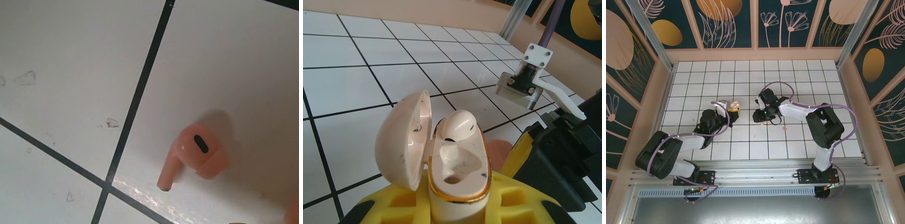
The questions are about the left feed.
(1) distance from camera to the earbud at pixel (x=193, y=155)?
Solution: About 105 millimeters.
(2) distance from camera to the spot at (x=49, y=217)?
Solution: About 160 millimeters.
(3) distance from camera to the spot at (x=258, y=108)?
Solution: About 106 millimeters.
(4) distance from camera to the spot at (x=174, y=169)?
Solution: About 119 millimeters.
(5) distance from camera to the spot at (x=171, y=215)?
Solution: About 126 millimeters.
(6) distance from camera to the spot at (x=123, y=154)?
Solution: About 135 millimeters.
